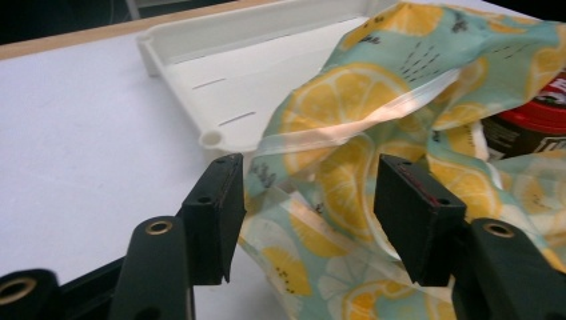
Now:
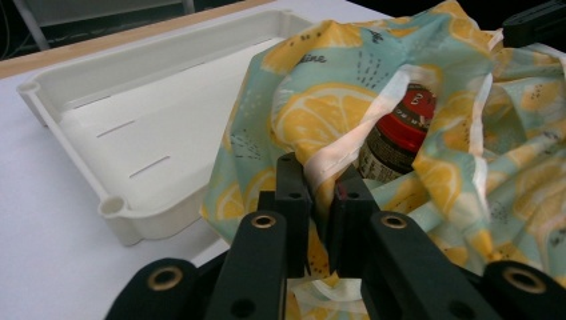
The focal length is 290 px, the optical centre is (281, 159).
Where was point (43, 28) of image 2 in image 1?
[140, 9]
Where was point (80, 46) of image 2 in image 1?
[179, 14]
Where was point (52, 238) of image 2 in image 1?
[154, 165]
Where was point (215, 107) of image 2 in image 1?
[298, 75]
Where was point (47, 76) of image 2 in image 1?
[158, 32]
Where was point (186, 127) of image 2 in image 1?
[270, 89]
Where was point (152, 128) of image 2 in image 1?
[240, 87]
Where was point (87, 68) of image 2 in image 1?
[190, 28]
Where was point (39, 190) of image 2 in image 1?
[145, 125]
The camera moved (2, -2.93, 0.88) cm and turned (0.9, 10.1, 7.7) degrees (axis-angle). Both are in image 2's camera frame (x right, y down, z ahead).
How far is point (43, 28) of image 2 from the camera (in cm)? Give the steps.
Same point in image 1: (140, 9)
Lens distortion: small
Without the rotation = (140, 9) rotated by (-0.9, -10.1, -7.7) degrees = (50, 23)
Disparity in x = 50 − 43 = 7 px, too small to triangulate
Estimated depth ≈ 128.3 cm
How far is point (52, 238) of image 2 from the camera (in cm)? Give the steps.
Same point in image 1: (154, 165)
Lens distortion: small
Without the rotation = (154, 165) rotated by (-0.9, -10.1, -7.7) degrees = (90, 193)
Disparity in y = 193 − 238 = -45 px
Pixels from centre = 193 − 159 = 34 px
Depth = (focal length × move down − pixels from centre × move ahead) / disparity = (290 × (-2.93) − 34 × 0.88) / (-45) = (-849.7 − 29.92) / (-45) = -879.62 / (-45) = 19.5 cm
